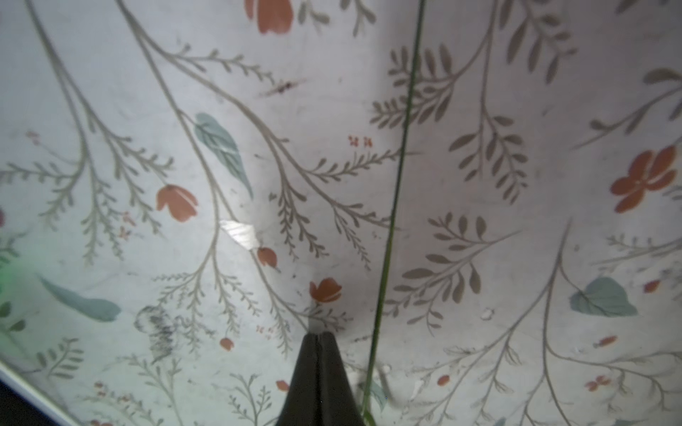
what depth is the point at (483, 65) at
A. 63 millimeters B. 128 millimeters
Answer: A.
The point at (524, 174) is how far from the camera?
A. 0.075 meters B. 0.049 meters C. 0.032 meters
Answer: A.
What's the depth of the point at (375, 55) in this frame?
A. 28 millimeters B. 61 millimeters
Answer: B.
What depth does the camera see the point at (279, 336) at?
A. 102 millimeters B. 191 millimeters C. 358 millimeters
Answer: A.
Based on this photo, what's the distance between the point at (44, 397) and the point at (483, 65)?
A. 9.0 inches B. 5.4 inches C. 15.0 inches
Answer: A.
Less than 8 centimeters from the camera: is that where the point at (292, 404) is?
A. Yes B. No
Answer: A.
